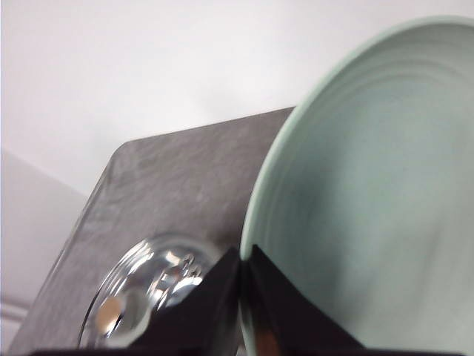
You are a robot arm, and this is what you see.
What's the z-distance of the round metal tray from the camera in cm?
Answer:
42.0
